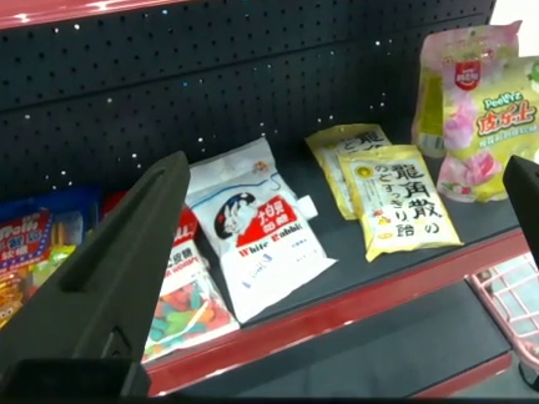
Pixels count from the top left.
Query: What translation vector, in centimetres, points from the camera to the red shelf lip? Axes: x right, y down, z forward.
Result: (-5.7, 17.6, 48.4)
